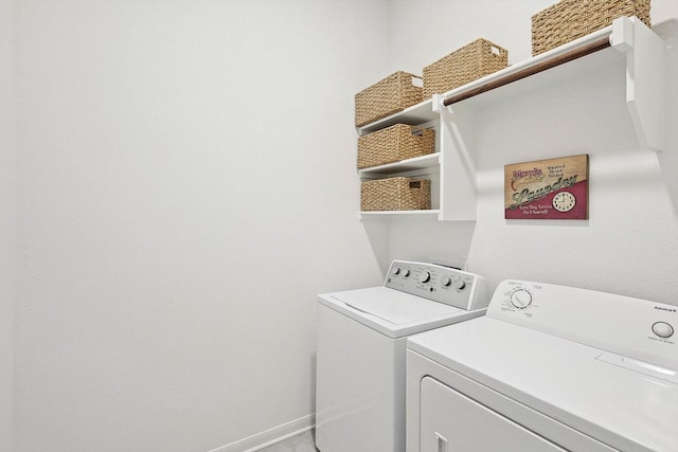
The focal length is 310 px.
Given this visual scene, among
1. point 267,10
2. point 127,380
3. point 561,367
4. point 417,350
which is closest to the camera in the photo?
point 561,367

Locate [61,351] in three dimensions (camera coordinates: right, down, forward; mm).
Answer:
(-1142, 520, 1288)

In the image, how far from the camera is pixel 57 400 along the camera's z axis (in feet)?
4.19

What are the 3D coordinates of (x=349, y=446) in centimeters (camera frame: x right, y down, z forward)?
(4, 98, 139)

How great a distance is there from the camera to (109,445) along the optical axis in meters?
1.37

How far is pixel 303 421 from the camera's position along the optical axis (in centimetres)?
187

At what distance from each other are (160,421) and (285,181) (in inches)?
52.9

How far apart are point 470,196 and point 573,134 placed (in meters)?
0.48

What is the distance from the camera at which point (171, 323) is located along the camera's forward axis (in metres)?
1.51

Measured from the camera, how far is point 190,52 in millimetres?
1532

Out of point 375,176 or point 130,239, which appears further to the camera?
point 375,176

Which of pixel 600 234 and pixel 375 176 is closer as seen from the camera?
pixel 600 234

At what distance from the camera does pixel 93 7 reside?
1320mm

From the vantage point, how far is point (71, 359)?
4.28 ft

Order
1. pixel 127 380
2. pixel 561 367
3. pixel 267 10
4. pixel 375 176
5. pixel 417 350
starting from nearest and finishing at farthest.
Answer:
1. pixel 561 367
2. pixel 417 350
3. pixel 127 380
4. pixel 267 10
5. pixel 375 176

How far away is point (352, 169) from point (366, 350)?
1.18m

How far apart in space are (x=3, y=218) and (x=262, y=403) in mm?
1419

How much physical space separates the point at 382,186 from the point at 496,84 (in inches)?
31.2

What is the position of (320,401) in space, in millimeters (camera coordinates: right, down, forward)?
(-98, 932, 1656)

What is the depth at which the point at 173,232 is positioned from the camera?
4.95ft

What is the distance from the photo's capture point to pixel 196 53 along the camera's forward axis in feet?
5.08

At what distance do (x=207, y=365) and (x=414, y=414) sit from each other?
1.08 meters

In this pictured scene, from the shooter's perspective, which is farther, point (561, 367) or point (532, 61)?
point (532, 61)
